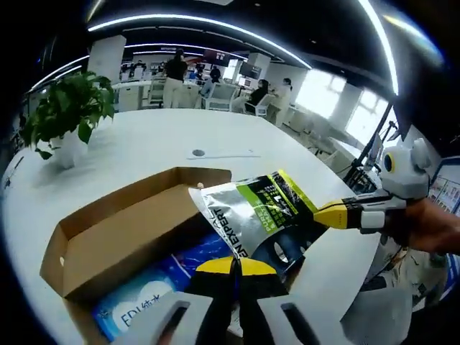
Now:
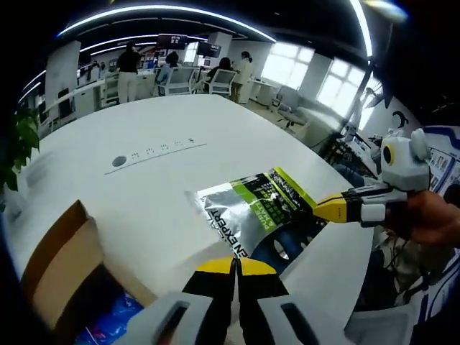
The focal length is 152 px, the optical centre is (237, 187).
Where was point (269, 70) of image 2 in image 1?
[303, 96]
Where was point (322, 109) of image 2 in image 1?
[349, 140]
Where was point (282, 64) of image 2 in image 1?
[315, 91]
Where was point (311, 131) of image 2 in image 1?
[337, 160]
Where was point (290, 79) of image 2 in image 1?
[321, 107]
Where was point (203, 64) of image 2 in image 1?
[244, 84]
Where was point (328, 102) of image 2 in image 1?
[355, 134]
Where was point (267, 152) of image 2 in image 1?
[303, 169]
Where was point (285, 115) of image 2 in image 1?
[315, 143]
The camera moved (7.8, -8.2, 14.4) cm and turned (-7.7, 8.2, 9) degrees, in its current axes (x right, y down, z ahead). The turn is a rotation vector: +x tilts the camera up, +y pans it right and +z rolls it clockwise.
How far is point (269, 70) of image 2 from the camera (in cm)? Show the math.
In image 1: (303, 96)
Lens distortion: too large to triangulate
Estimated depth: about 358.7 cm
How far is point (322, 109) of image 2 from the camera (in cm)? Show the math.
In image 1: (349, 140)
Lens distortion: too large to triangulate
Estimated depth: about 327.0 cm
